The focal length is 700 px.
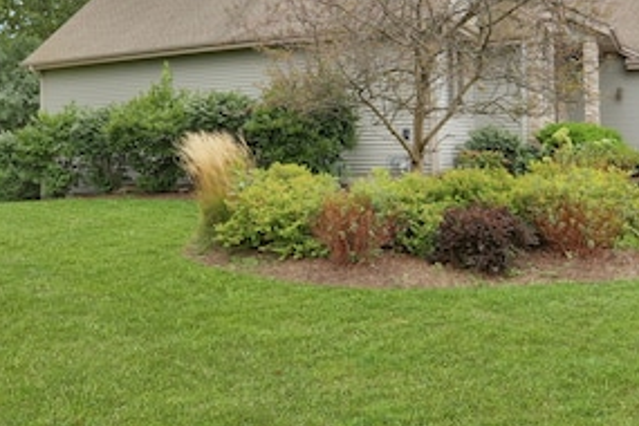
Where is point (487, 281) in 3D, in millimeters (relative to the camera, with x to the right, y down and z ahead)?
(1328, 520, 5819)

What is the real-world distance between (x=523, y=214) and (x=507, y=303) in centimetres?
171

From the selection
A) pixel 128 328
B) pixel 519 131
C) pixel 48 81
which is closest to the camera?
pixel 128 328

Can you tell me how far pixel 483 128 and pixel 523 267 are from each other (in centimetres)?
740

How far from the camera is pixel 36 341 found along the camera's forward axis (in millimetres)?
4204

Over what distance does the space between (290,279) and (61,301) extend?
1792 mm

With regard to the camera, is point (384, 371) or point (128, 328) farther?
point (128, 328)

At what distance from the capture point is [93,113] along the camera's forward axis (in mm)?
12478

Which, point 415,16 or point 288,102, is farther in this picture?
point 288,102

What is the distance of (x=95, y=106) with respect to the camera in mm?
15469

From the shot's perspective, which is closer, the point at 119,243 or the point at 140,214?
the point at 119,243

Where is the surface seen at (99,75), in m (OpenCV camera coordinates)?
(-5.06, -3.18, 15.65)

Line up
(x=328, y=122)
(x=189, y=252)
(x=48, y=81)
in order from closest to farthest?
(x=189, y=252) < (x=328, y=122) < (x=48, y=81)

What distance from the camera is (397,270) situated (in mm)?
6008

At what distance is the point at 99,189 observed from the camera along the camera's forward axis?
41.2ft

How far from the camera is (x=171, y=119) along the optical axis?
38.4 ft

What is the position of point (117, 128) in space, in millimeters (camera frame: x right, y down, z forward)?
(-3475, -1458, 11808)

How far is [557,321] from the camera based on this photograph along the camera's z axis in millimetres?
4705

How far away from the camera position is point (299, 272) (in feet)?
19.7

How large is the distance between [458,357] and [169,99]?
9285mm

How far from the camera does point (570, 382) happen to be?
369 cm

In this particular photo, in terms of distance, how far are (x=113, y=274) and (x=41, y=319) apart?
1.25 m

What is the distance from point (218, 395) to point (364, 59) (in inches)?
223
